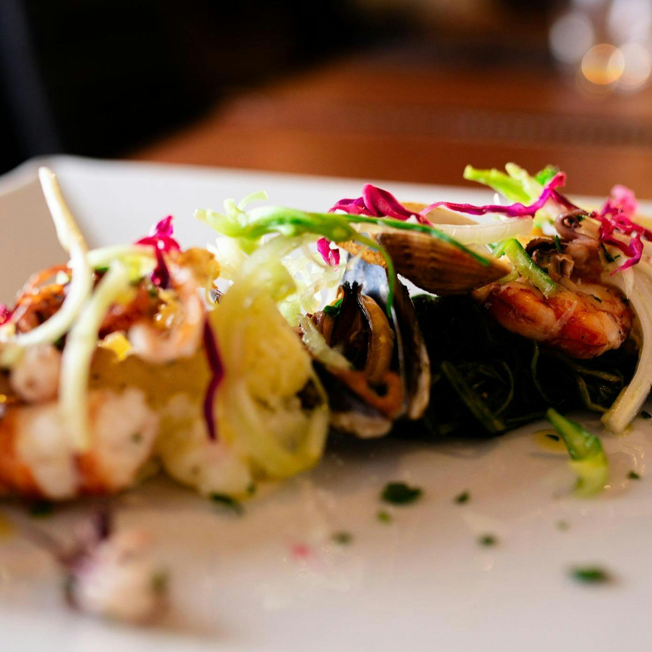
**The shaved fennel slice at (83,354) or the open clam shell at (431,263): which one is nearer the camera?**
shaved fennel slice

**Can u tell how long the open clam shell at (431,263) is
[cm] Just the number.**
4.3

**For the mussel at (374,354), is its width over 6 centimetres? Reply YES or NO.**
NO

**What depth does the camera see the grilled shrimp at (53,455) at in cm? Just the number.**
24.4

